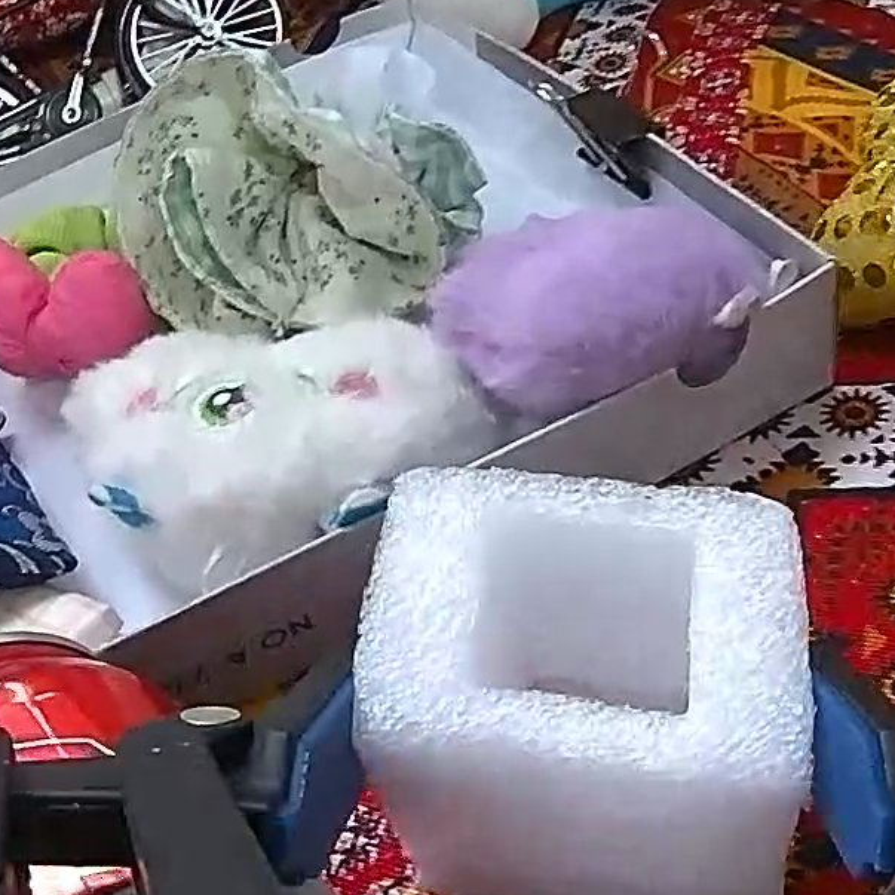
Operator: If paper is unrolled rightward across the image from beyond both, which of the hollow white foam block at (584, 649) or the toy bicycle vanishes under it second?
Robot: the hollow white foam block
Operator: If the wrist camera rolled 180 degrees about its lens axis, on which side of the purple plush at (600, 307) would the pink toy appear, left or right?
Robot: right
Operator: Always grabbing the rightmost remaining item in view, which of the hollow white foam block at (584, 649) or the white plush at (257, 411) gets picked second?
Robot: the white plush
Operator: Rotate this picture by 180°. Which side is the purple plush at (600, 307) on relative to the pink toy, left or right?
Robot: left
